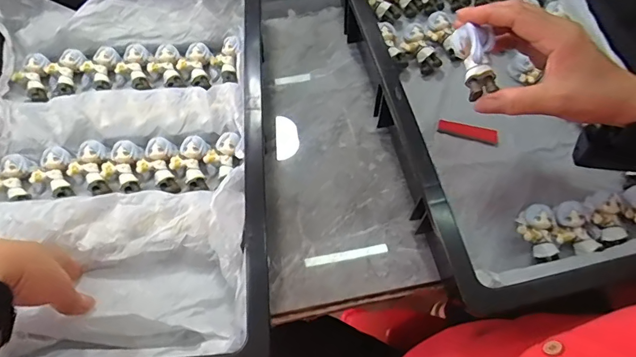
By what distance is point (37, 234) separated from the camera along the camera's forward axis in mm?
379

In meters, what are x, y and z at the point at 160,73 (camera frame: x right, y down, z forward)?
(-0.181, -0.121, 0.491)

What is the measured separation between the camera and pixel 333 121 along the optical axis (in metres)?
0.48

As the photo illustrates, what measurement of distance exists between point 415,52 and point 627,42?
8.76 inches

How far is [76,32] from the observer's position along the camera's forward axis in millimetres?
483

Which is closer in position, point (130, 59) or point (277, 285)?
point (277, 285)

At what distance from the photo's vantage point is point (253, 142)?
373 mm

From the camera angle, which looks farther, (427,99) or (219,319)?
(427,99)

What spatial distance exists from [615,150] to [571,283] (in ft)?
0.41

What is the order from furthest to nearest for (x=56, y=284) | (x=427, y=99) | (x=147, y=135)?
(x=427, y=99) > (x=147, y=135) > (x=56, y=284)

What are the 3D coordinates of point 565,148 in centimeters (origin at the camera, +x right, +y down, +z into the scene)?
(25.7, -3.1, 44.2)

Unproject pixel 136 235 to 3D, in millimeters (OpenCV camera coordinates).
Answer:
(-167, 52, 391)

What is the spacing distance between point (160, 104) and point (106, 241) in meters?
0.15

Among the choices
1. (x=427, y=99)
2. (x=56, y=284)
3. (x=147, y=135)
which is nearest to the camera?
(x=56, y=284)

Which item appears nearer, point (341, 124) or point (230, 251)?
point (230, 251)

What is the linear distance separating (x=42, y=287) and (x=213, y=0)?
356 millimetres

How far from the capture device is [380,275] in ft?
1.33

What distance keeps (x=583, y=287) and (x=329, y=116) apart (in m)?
0.29

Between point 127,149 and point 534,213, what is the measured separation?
40.0 centimetres

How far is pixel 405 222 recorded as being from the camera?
428 mm

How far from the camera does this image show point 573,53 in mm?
302

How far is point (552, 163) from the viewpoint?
1.438ft

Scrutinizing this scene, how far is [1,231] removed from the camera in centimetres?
37.7
